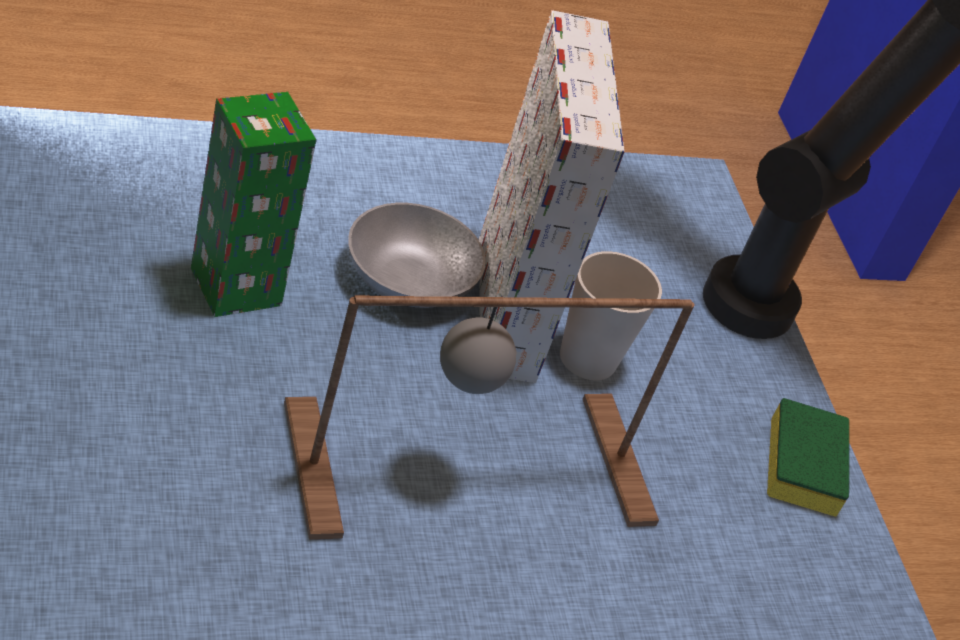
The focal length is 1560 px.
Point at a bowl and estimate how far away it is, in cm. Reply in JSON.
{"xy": [415, 252], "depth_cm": 166.2}
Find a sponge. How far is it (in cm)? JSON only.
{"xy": [809, 457], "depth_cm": 154.2}
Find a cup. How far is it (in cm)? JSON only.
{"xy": [606, 328], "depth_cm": 153.0}
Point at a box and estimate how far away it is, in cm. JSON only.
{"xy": [552, 183], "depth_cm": 139.1}
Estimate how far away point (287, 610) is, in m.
1.31
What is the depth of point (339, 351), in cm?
131.3
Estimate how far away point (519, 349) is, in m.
1.54
